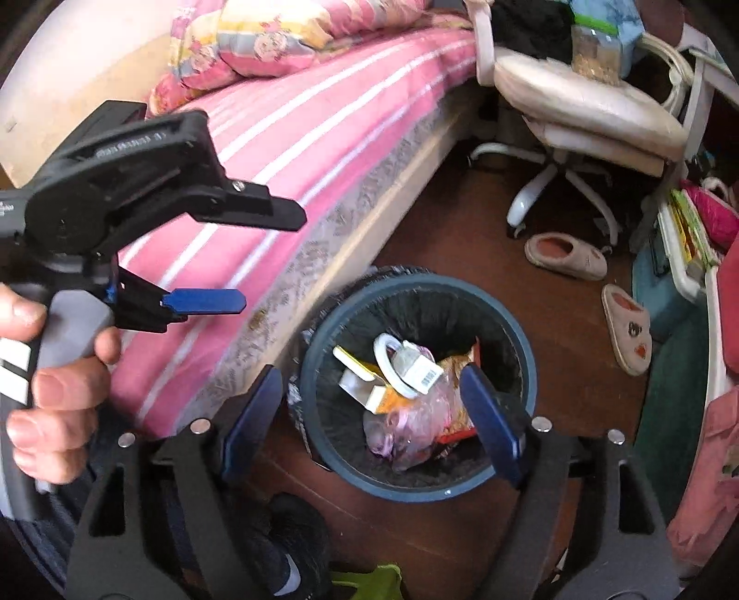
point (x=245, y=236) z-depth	11.7 inches.
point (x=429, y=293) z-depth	14.4 inches.
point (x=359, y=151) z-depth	15.9 inches.
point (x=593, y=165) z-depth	27.5 inches.
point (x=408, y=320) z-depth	16.2 inches.
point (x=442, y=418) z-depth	13.8 inches.
